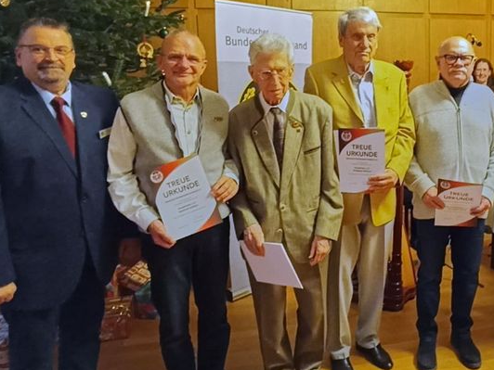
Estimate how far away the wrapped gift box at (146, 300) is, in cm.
327.0
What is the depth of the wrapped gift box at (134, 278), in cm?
331.4
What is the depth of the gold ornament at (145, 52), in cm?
268.8
